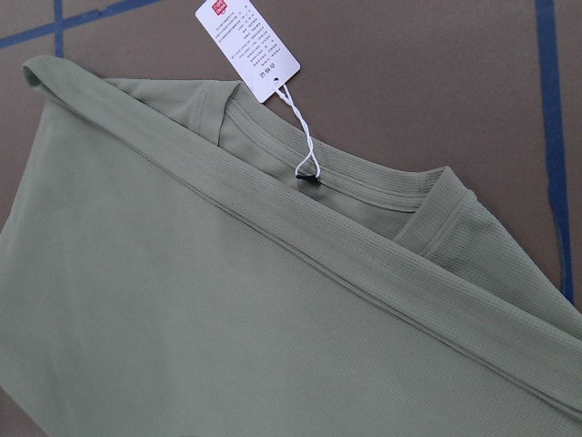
Input: Between point <169, 272> and point <87, 408>, how far is it? Report lengths in cm.
Output: ~14.5 cm
Input: Tell me the distance between the camera and point <87, 408>. Report lengths in cm.
Output: ~36.0 cm
Input: distance camera point <243, 107>
Report lengths in cm.
Output: ~31.8 cm
Input: Guess how far point <180, 279> is from the lens. Report lengths in cm.
Output: ~33.1 cm
Input: Say the depth of point <56, 237>. Report lengths in cm.
Output: ~37.9 cm
Input: From this vantage point, how far off is point <169, 272>? Report lengths in cm.
Output: ~33.5 cm
Input: Depth to point <205, 72>, please. Report lengths in cm.
Output: ~33.0 cm
